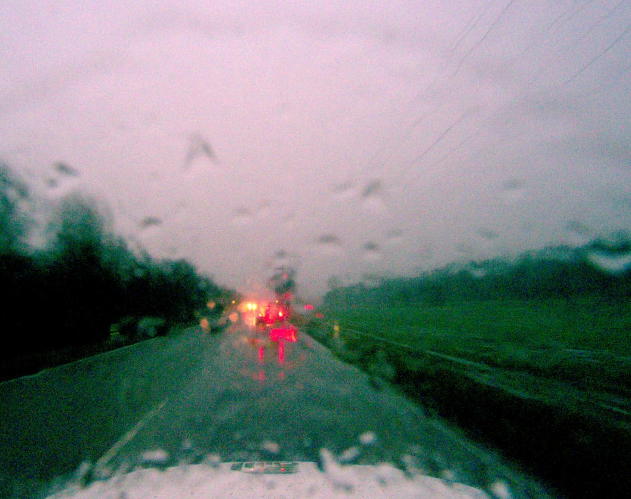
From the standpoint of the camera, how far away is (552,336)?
3318cm

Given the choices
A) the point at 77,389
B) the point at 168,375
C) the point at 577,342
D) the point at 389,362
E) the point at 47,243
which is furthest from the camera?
the point at 577,342

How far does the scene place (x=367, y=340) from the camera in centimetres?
1499

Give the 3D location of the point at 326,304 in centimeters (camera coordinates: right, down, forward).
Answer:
(38, 232, 1755)

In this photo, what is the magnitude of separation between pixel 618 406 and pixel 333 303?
9744 millimetres

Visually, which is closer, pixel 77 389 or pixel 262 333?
pixel 77 389

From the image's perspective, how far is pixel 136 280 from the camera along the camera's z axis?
32.3 metres

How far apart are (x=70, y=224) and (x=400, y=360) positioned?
18.5m

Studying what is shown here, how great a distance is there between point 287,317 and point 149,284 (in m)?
17.9

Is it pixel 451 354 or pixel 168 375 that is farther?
pixel 451 354

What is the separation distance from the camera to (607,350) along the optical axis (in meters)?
22.7

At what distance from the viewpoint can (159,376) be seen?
8.70 meters

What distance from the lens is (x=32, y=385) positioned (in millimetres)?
7438

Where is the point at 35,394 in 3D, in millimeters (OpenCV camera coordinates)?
(-5176, 2605, 6830)

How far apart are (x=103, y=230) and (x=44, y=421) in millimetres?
19009

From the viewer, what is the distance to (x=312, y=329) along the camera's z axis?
17409 millimetres

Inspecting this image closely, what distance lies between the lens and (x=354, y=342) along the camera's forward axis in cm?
1521

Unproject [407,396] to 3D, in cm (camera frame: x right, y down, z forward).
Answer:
(154, 249, 713)

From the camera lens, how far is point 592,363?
17.4 meters

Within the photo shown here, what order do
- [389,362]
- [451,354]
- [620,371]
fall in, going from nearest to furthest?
[389,362] → [620,371] → [451,354]

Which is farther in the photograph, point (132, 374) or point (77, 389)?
point (132, 374)

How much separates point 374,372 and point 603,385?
26.0 ft

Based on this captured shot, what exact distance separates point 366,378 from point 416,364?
2.11m
